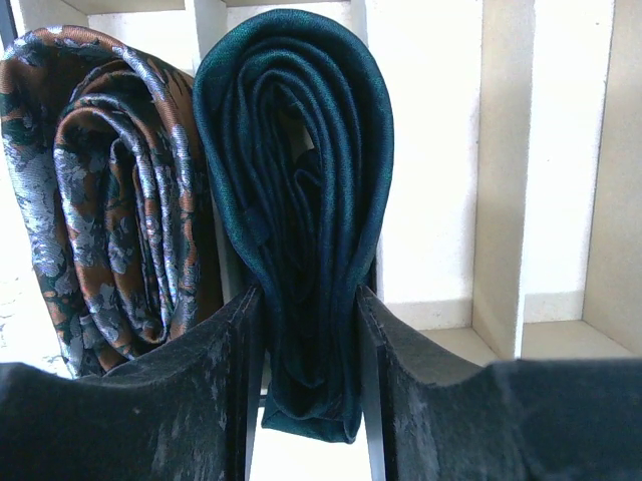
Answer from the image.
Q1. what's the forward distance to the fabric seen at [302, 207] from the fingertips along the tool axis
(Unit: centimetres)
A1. ~2.5 centimetres

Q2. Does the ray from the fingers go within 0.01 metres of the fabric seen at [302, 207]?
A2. No

